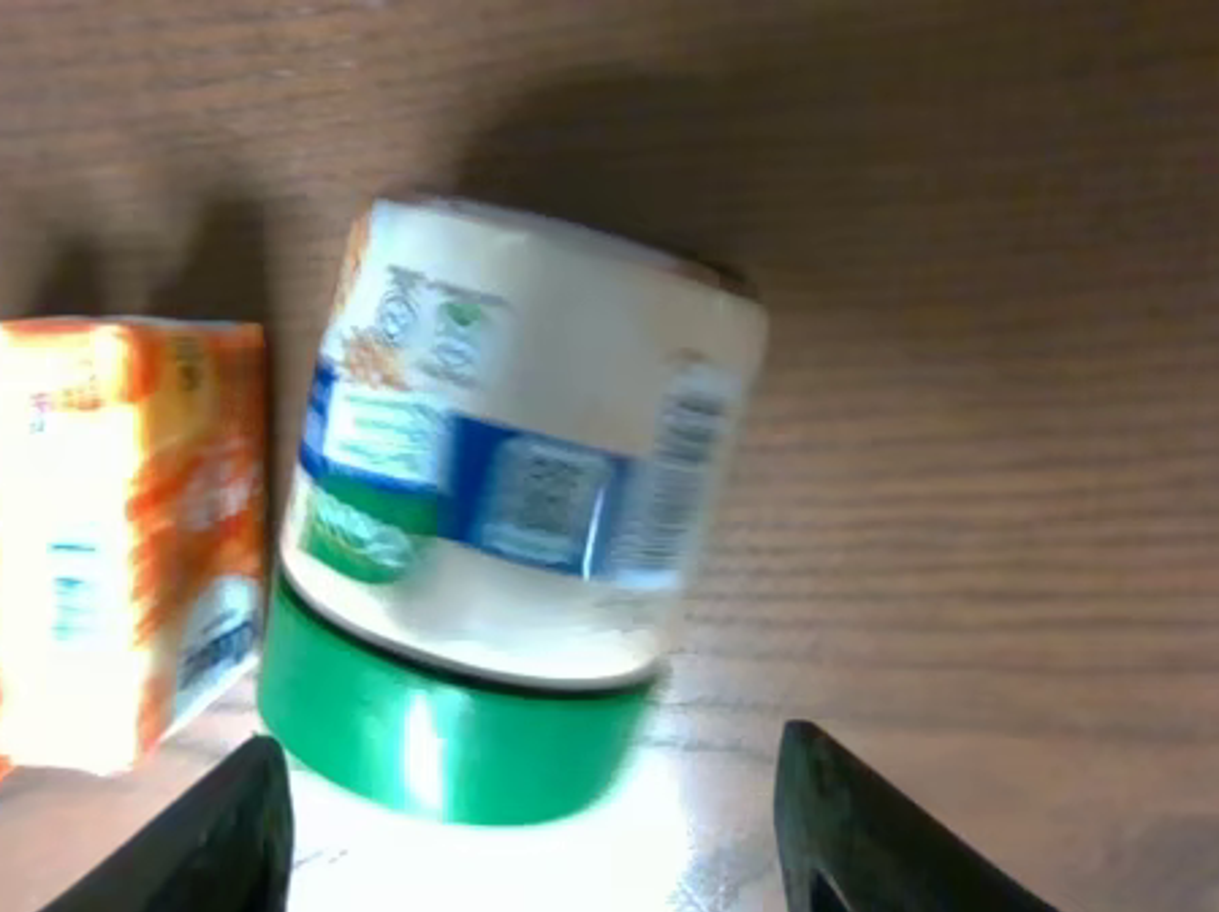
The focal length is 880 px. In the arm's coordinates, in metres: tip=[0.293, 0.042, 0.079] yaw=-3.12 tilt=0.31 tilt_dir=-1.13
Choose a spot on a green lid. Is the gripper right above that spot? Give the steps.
Green lid: at (465, 750)
Going straight down, the gripper lands at: (541, 708)
Gap right in the image ≈ -0.010 m
Gap up in the image ≈ -0.006 m
Image right, in the arm's axes = (cos(yaw), sin(yaw)) = (cos(-3.12), sin(-3.12)) = (-1.000, -0.022)
Image up, in the arm's axes = (-sin(yaw), cos(yaw)) = (0.022, -1.000)
Move = gap right × image right + gap up × image up = -0.010 × (-1.000, -0.022) + (-0.006) × (0.022, -1.000) = (0.010, 0.006) m
Target = tip + move = (0.293, 0.042) + (0.010, 0.006) = (0.303, 0.048) m
Length of the move = √(0.010² + 0.006²) = 0.012 m
Lined up (within 0.02 m)? 0.012 < 0.02, so yes
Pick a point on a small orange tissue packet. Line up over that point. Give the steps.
Small orange tissue packet: at (123, 397)
Going straight down, the gripper lands at: (541, 708)
Gap right in the image ≈ -0.067 m
Gap up in the image ≈ 0.041 m
Image right, in the arm's axes = (cos(yaw), sin(yaw)) = (cos(-3.12), sin(-3.12)) = (-1.000, -0.022)
Image up, in the arm's axes = (-sin(yaw), cos(yaw)) = (0.022, -1.000)
Move = gap right × image right + gap up × image up = -0.067 × (-1.000, -0.022) + 0.041 × (0.022, -1.000) = (0.068, -0.040) m
Target = tip + move = (0.293, 0.042) + (0.068, -0.040) = (0.361, 0.002) m
Length of the move = √(0.068² + (-0.040)²) = 0.079 m
Already lined up (within 0.02 m)? 0.079 ≥ 0.02, so no
